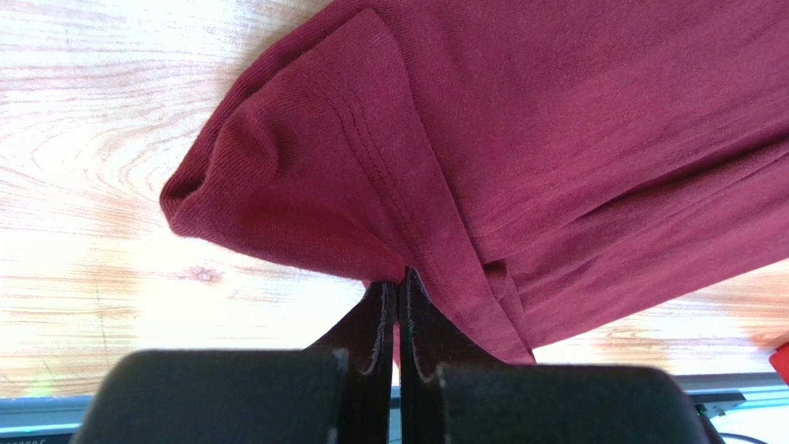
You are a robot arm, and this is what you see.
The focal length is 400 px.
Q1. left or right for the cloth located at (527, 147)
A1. Right.

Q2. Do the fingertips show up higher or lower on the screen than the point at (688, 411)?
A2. Higher.

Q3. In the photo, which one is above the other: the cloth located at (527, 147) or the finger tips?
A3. The cloth located at (527, 147).

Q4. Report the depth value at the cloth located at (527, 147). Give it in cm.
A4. 15.0 centimeters.

